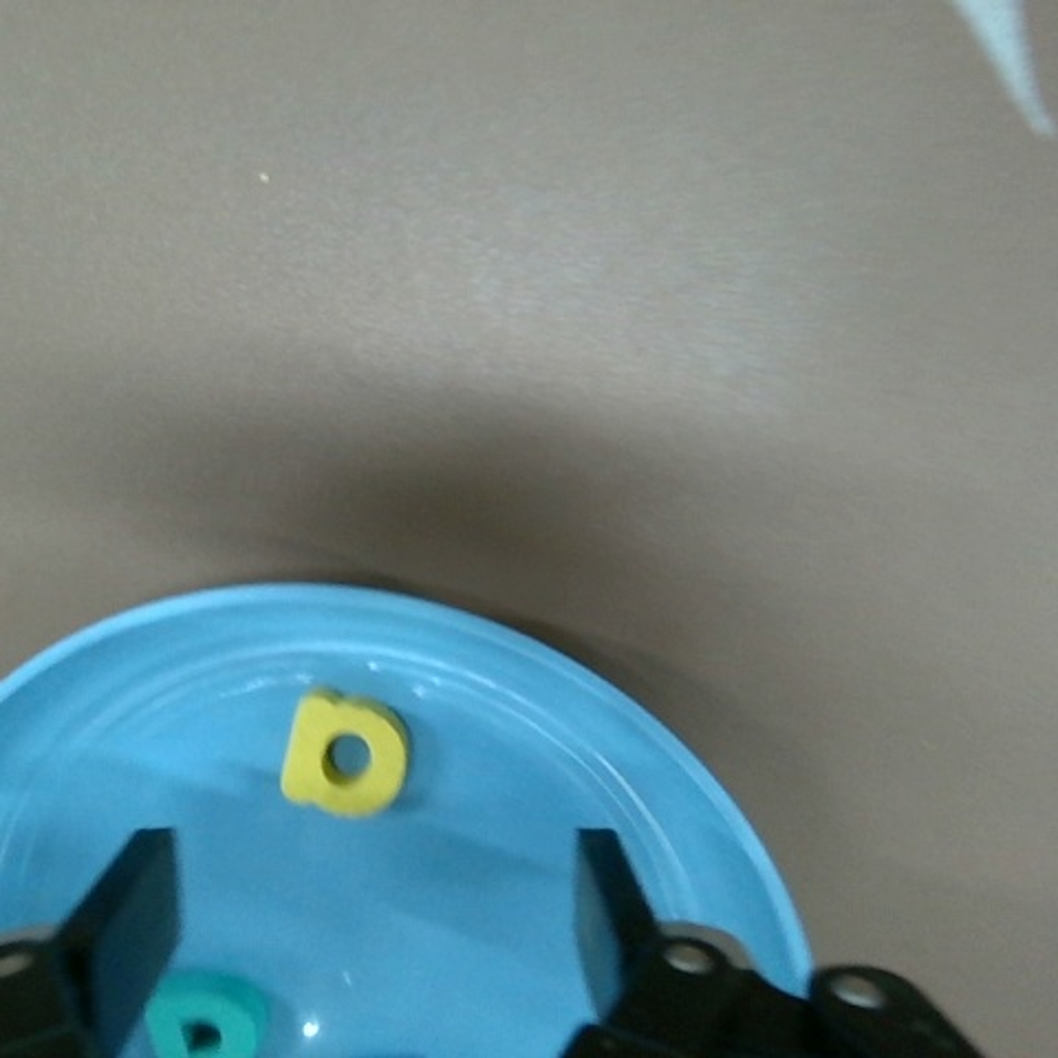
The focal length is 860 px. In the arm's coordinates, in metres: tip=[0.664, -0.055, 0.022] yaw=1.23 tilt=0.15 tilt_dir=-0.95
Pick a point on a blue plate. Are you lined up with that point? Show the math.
Blue plate: at (3, 752)
Going straight down, the gripper lands at: (388, 815)
Error right in the image ≈ -0.076 m
Error up in the image ≈ 0.019 m
Image right, in the arm's axes = (cos(yaw), sin(yaw)) = (cos(1.23), sin(1.23)) = (0.334, 0.942)
Image up, in the arm's axes = (-sin(yaw), cos(yaw)) = (-0.942, 0.334)
Move = error right × image right + error up × image up = -0.076 × (0.334, 0.942) + 0.019 × (-0.942, 0.334) = (-0.043, -0.065) m
New position = tip + move = (0.664, -0.055) + (-0.043, -0.065) = (0.621, -0.120) m
Length of the move = √((-0.043)² + (-0.065)²) = 0.078 m
Lined up (within 0.02 m)? 0.078 ≥ 0.02, so no
